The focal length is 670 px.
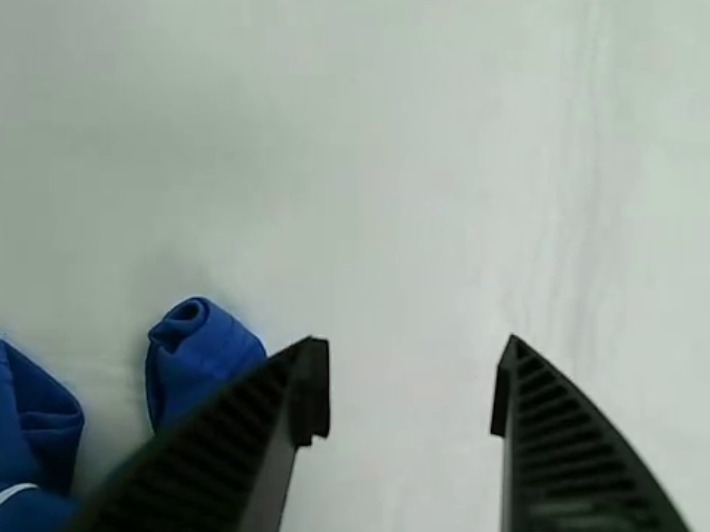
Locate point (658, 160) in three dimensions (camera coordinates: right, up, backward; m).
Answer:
(0.096, 0.033, -0.212)

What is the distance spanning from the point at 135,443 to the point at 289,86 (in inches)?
5.51

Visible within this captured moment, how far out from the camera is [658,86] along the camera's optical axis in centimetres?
21.1

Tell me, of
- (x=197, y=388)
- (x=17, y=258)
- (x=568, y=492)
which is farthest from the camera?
(x=17, y=258)

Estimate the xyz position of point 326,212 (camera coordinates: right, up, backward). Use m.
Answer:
(-0.010, 0.018, -0.230)

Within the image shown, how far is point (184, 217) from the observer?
0.24 meters

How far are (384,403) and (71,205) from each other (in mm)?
134

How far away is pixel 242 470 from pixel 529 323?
14.6 cm

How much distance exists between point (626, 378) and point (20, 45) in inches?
9.54

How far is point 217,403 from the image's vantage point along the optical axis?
0.11 m

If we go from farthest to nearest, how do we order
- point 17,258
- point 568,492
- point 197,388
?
point 17,258 > point 197,388 > point 568,492

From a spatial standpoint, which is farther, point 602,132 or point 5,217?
point 5,217

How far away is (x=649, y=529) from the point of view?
80 millimetres

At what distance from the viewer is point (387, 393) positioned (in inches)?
9.02

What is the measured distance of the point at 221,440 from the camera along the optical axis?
0.10 meters

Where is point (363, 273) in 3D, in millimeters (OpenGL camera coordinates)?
(3, -3, -229)

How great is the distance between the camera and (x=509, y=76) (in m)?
0.22

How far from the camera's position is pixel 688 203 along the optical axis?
211mm

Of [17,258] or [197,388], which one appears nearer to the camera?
[197,388]

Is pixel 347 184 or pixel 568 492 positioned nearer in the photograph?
pixel 568 492

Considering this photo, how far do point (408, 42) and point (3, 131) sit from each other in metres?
0.15

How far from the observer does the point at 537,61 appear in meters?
0.22

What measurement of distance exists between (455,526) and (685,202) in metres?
0.13
